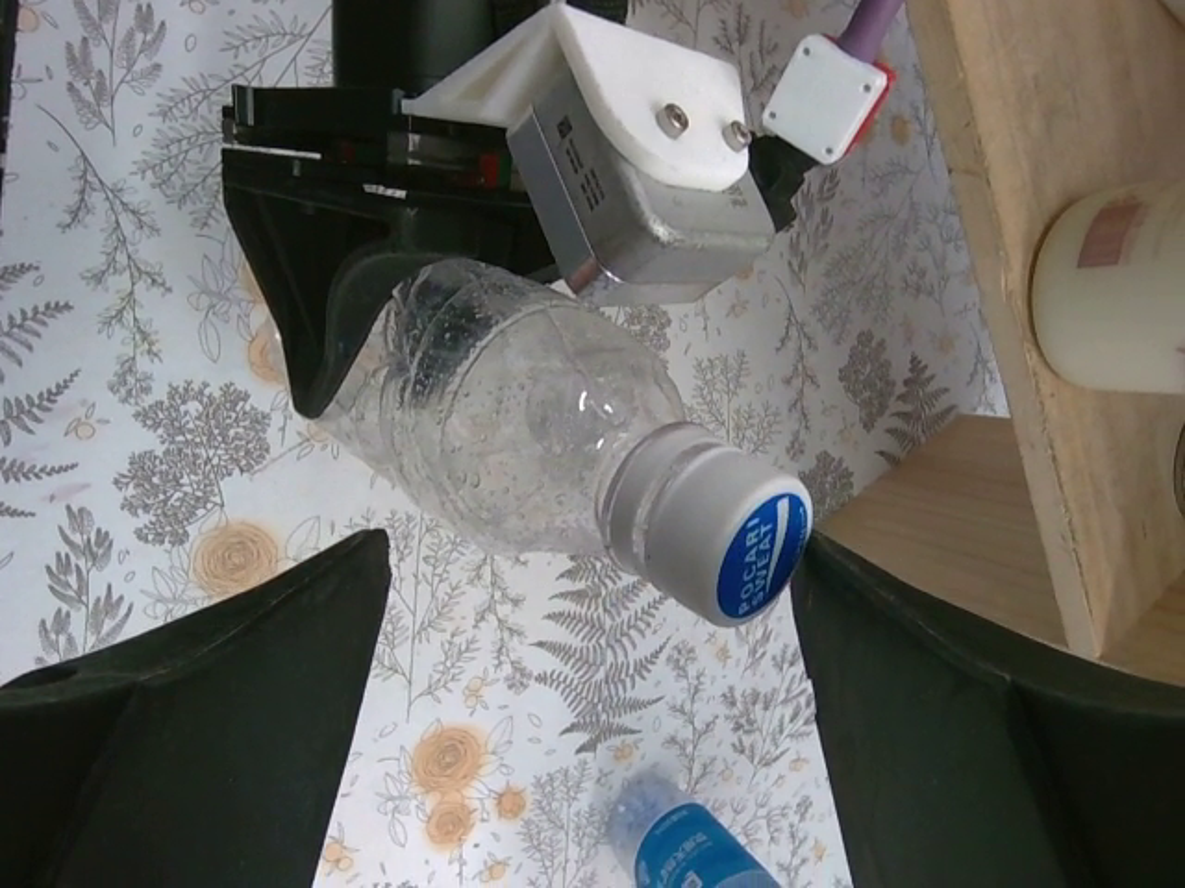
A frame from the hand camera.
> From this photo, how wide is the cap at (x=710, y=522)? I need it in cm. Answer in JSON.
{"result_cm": 3.7}
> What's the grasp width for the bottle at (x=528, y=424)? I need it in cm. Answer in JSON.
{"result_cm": 5.4}
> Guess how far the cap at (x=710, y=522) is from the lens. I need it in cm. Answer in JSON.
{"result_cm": 12.3}
